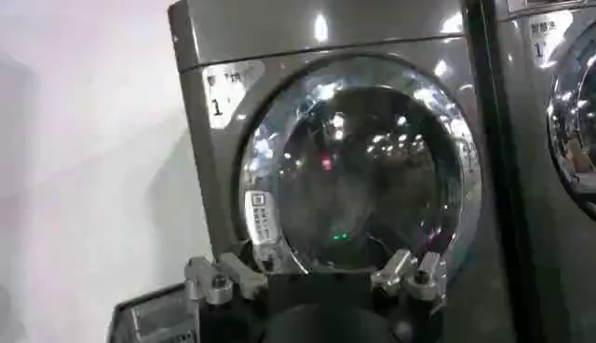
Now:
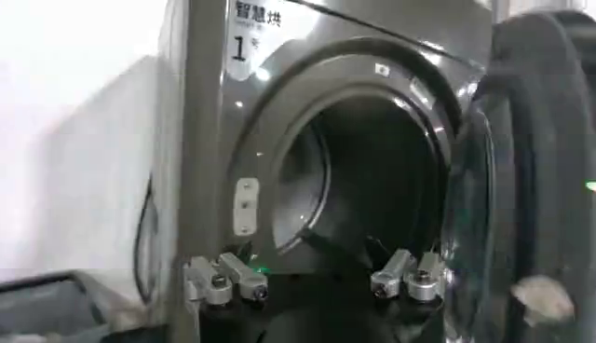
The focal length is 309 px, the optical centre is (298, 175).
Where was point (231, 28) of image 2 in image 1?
[208, 96]
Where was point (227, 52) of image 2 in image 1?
[210, 113]
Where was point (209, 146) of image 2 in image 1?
[214, 178]
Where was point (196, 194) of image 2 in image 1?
[215, 211]
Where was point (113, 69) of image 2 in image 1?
[180, 127]
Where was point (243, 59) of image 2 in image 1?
[221, 113]
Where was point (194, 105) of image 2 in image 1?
[199, 154]
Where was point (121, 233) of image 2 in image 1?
hidden
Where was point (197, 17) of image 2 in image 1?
[187, 96]
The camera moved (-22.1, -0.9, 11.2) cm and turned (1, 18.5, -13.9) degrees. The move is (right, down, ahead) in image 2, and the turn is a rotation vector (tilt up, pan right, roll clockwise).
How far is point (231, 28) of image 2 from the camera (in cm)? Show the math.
In image 1: (208, 96)
Lens distortion: small
With the camera's turn undone = (208, 96) rotated by (-1, -18.5, 13.9) degrees = (112, 55)
Parallax in x = 112 - 231 = -119 px
Pixels from centre = 112 - 298 = -186 px
Depth = (focal length * move right - pixels from centre * move ahead) / parallax = (309 * (-22.1) - (-186) * 11.2) / (-119) = (-6828.9 - (-2083.2)) / (-119) = -4745.7 / (-119) = 39.9 cm
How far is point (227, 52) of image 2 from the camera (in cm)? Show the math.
In image 1: (210, 113)
Lens distortion: small
With the camera's turn undone = (210, 113) rotated by (-1, -18.5, 13.9) degrees = (109, 74)
Parallax in x = 109 - 227 = -118 px
Pixels from centre = 109 - 298 = -189 px
Depth = (focal length * move right - pixels from centre * move ahead) / parallax = (309 * (-22.1) - (-189) * 11.2) / (-118) = (-6828.9 - (-2116.8)) / (-118) = -4712.1 / (-118) = 39.9 cm
